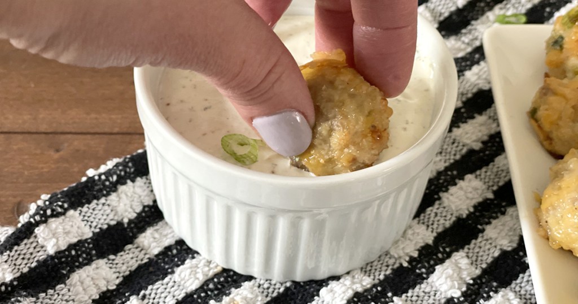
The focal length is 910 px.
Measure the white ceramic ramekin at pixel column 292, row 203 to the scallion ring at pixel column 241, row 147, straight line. ~2.2 centimetres
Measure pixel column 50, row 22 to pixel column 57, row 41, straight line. ~0.5 centimetres
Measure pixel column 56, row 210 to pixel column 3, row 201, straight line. ~2.0 centimetres
